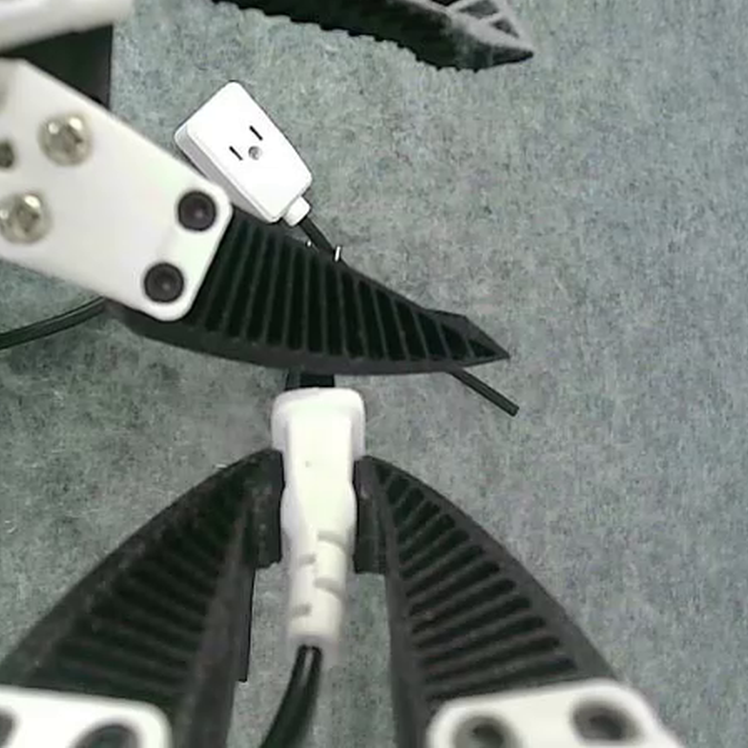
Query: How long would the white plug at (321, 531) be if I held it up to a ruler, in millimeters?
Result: around 43 millimeters
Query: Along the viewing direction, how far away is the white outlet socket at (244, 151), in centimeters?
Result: Approximately 29.0 centimeters.
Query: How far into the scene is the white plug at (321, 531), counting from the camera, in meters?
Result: It's 0.118 meters away.
